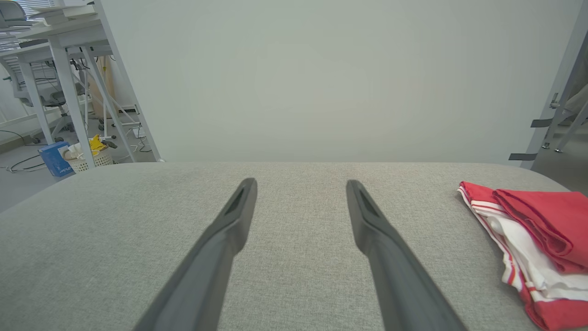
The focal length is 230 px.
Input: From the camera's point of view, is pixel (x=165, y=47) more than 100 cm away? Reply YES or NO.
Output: NO
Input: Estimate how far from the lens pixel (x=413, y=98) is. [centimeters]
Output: Pixel (x=413, y=98) sits about 56.8 cm away.
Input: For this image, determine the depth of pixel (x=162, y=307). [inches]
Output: 2.1 in from the camera.
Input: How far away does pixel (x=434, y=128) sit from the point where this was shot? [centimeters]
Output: 59.3 cm.
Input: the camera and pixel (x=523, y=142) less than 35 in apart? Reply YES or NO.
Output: YES
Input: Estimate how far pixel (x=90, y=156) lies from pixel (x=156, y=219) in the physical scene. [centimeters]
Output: I'd say 118.3 cm.
